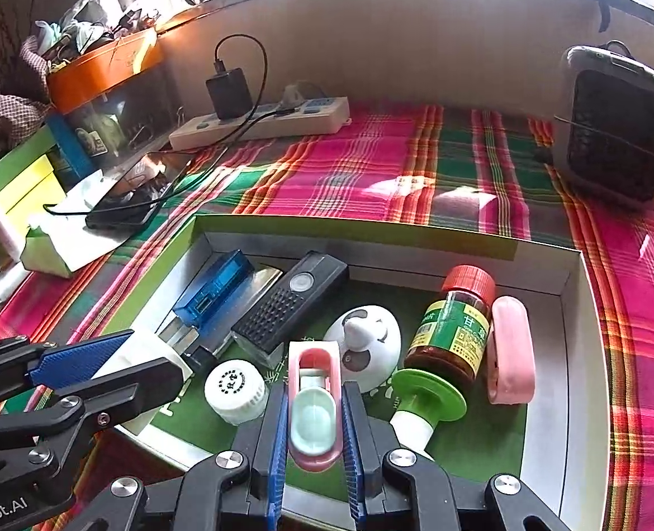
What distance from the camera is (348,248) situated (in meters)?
0.20

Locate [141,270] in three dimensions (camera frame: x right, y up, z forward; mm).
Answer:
(-148, -1, 248)

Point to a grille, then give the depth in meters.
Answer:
[291, 301], 0.168 meters

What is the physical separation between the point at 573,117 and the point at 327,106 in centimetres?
27.8

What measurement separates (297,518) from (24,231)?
555 millimetres

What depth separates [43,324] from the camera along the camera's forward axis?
233mm

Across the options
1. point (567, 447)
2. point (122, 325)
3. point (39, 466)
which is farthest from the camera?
point (122, 325)

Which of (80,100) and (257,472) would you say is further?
(80,100)

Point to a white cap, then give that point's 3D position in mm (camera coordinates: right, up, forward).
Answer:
(234, 391), at (-41, -55, 140)

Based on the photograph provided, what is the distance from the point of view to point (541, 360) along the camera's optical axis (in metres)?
0.14

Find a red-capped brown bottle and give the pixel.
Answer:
[457, 321]

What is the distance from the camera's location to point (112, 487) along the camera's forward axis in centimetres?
5.5

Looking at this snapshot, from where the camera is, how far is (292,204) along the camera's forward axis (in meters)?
0.28

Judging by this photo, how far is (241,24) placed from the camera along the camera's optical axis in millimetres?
443

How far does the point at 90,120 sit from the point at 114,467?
1.886ft

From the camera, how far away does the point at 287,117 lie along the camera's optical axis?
1.275 ft

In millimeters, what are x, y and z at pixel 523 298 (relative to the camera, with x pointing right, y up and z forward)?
(111, -16, 171)

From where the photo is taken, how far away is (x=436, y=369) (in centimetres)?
12.8

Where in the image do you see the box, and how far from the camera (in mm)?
(369, 257), 198 mm

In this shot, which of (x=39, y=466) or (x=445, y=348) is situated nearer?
(x=39, y=466)
